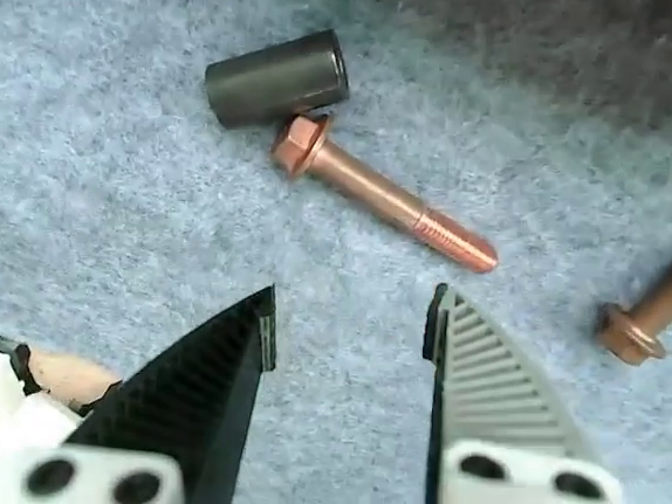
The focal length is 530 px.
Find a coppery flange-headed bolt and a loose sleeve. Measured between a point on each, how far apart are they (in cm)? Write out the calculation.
Coppery flange-headed bolt: pixel (377, 188), depth ≈ 14.8 cm
Loose sleeve: pixel (278, 76), depth ≈ 13.2 cm
Offset across the image ≈ 3.8 cm
Depth offset = 14.8 - 13.2 = 1.6 cm
Distance = √(offset across the image² + depth offset²) = √(3.8² + 1.6²) = 4.1 cm
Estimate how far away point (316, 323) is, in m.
0.182
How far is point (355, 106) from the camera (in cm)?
14.0
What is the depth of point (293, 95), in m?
0.133
